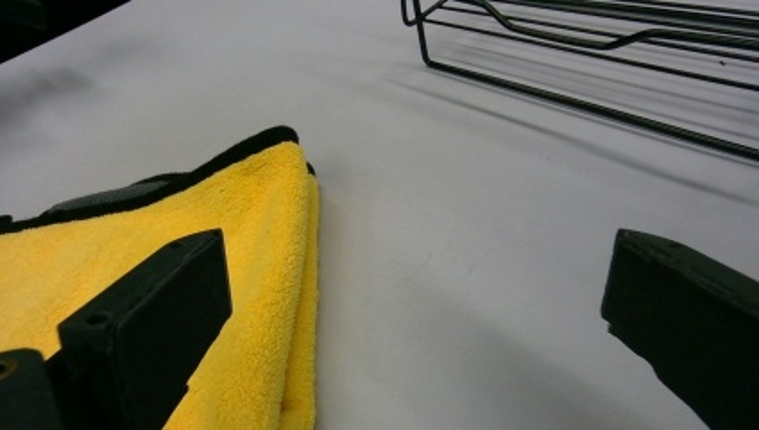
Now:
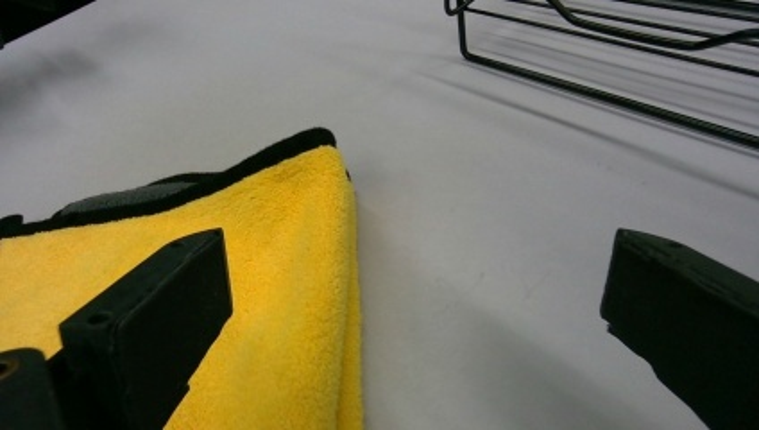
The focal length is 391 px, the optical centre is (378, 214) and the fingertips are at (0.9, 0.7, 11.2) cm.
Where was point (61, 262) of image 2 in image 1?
[46, 255]
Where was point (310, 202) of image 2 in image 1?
[273, 191]
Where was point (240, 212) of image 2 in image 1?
[211, 204]
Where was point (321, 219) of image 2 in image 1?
[281, 206]
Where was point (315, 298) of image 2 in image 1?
[271, 272]
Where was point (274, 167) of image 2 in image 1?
[242, 162]
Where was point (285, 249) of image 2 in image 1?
[250, 235]
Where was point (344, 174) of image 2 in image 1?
[305, 167]
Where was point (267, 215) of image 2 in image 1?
[235, 206]
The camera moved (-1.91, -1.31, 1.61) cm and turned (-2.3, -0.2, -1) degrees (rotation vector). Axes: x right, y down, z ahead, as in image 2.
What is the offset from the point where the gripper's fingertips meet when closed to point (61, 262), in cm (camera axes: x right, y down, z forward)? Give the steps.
Same point in image 1: (46, 255)
Lens distortion: small
Without the rotation = (46, 255) rotated by (2.3, 0.2, 1) degrees = (49, 233)
Parallax in y = 233 - 262 = -29 px
Pixels from centre = 233 - 214 = 19 px
Depth = (focal length * move down - pixels from centre * move ahead) / parallax = (391 * (-1.31) - 19 * 1.61) / (-29) = (-512.21 - 30.59) / (-29) = -542.8 / (-29) = 18.7 cm
Right of the camera ≈ -15.4 cm
Down from the camera ≈ 2.3 cm
Offset = (right, down, depth) - fingertips = (-15.4, 2.3, 18.7) - (0.9, 0.7, 11.2) = (-16.3, 1.6, 7.5) cm
Between the fingers? no
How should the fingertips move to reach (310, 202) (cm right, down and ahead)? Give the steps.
Same point in image 1: (273, 191)
Lens distortion: small
Without the rotation = (273, 191) rotated by (2.3, 0.2, 1) degrees = (275, 173)
Parallax in x = 275 - 310 = -35 px
Pixels from centre = 275 - 378 = -103 px
Depth = (focal length * move right - pixels from centre * move ahead) / parallax = (391 * (-1.91) - (-103) * 1.61) / (-35) = (-746.81 - (-165.83)) / (-35) = -580.98 / (-35) = 16.6 cm
Right of the camera = (x - centre x) * depth / focal length = (310 - 378) * 16.6 / 391 = -2.9 cm
Down from the camera = (y - centre y) * depth / focal length = (202 - 214) * 16.6 / 391 = -0.5 cm
Offset = (right, down, depth) - fingertips = (-2.9, -0.5, 16.6) - (0.9, 0.7, 11.2) = (-3.8, -1.2, 5.4) cm
Between the fingers? no
